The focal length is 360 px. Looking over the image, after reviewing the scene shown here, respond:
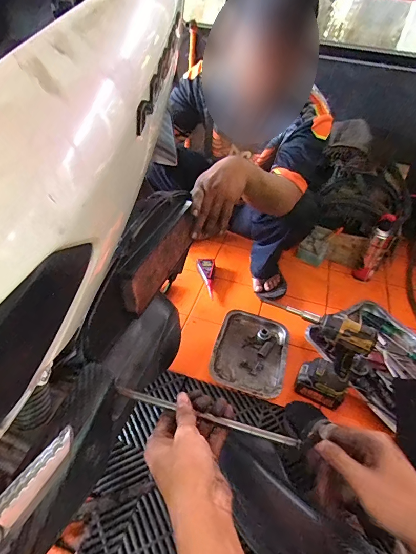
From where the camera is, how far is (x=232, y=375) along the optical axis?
895 millimetres

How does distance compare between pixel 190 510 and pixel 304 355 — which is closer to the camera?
pixel 190 510

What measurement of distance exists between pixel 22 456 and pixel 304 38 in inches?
36.46

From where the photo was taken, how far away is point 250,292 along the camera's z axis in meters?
1.146

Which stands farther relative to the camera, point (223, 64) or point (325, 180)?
point (325, 180)

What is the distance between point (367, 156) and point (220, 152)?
55.8 centimetres

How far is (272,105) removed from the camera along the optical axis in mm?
1008

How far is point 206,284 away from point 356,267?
529 millimetres

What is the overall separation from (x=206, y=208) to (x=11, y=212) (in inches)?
17.83

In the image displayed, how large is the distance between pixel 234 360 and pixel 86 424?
585mm

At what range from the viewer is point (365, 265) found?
1218mm

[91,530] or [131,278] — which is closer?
[131,278]

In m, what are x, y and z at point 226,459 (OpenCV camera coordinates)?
(0.036, 0.356, 0.695)

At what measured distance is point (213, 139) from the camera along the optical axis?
998 mm

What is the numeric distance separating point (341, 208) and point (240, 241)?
1.216 feet

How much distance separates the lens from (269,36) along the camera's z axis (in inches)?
32.58

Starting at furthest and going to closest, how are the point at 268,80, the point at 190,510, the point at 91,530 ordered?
the point at 268,80
the point at 91,530
the point at 190,510

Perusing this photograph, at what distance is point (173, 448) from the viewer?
0.333m

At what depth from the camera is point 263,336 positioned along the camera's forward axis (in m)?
0.984

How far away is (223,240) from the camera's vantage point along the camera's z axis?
1338 millimetres

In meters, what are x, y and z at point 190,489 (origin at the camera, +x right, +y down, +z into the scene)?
(-0.015, 0.179, 0.301)

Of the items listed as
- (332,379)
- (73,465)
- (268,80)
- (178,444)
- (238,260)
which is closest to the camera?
(178,444)

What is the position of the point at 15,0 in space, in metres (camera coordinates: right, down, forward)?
(-0.217, -0.311, 0.401)
